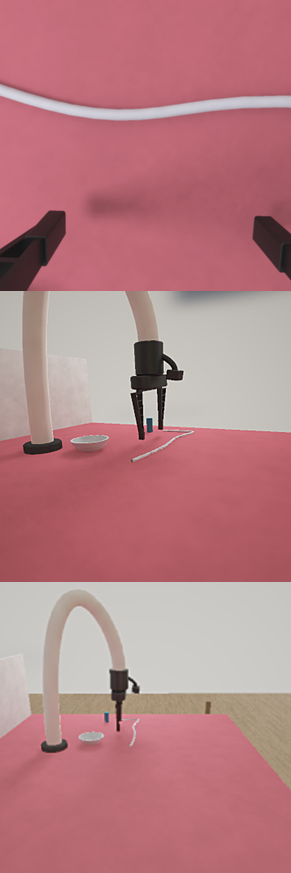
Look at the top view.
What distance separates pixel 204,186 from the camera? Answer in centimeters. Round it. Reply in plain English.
It's 16 centimeters away.

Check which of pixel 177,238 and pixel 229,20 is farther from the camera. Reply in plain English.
Pixel 177,238 is farther.

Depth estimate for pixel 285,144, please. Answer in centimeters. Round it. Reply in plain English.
Roughly 15 centimeters.

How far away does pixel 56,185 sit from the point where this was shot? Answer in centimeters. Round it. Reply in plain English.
16 centimeters.

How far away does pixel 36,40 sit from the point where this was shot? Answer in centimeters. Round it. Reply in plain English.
The depth is 15 centimeters.

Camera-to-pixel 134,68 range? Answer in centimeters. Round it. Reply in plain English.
15 centimeters or so.

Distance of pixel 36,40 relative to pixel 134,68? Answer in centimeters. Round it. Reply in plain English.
Straight line: 6 centimeters.

